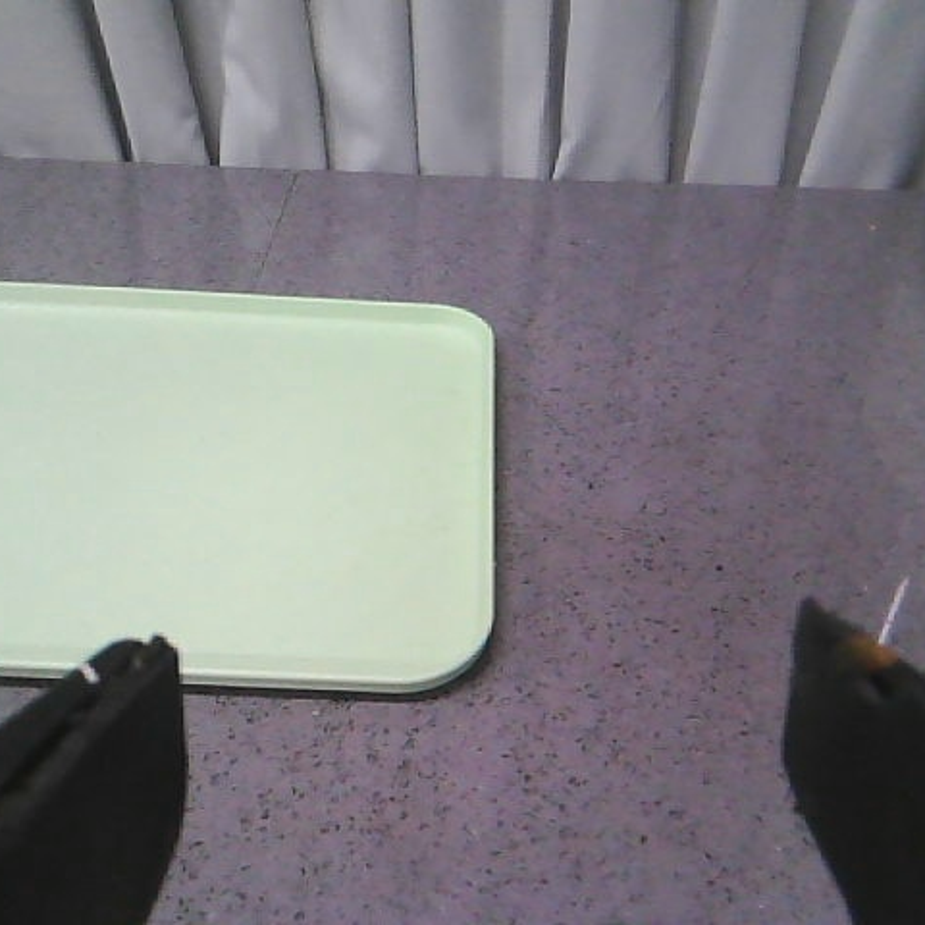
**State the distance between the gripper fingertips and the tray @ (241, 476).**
Roughly 32.6 centimetres.

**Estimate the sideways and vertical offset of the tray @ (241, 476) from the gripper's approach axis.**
10.3 centimetres to the left, 9.4 centimetres down.

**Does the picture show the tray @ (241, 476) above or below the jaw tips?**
Above.

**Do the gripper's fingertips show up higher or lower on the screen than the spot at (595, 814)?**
Higher.

